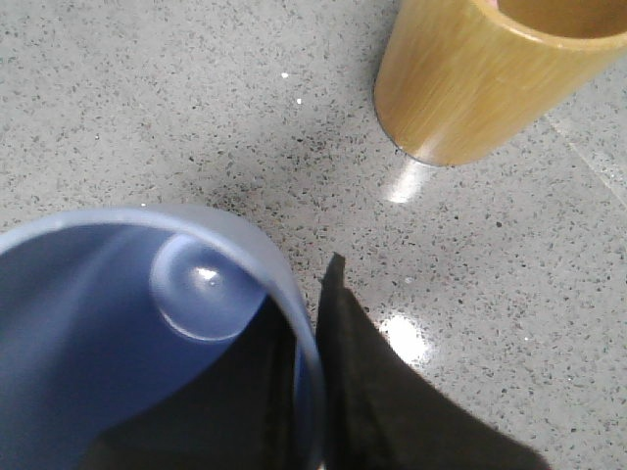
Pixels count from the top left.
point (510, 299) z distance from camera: 25.8 cm
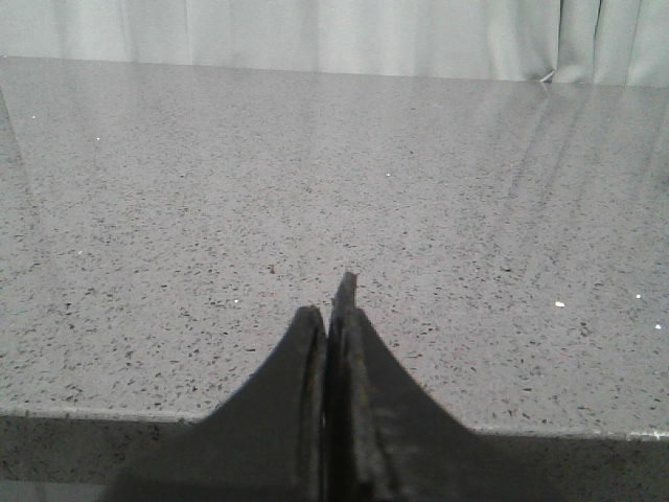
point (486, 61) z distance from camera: 74.7 cm
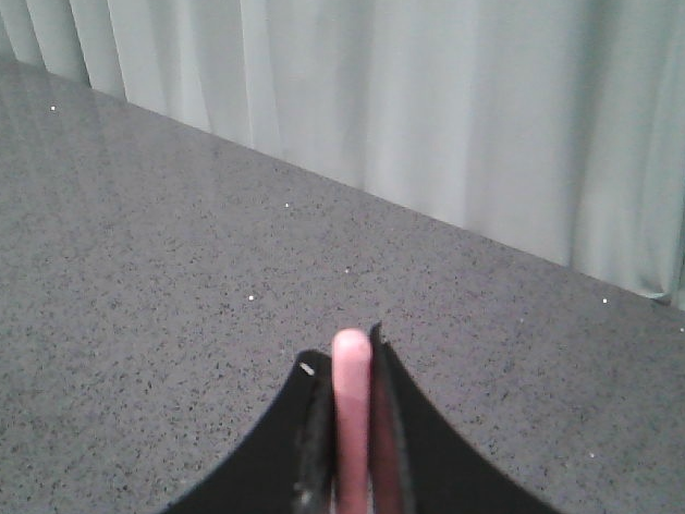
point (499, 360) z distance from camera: 43.4 cm
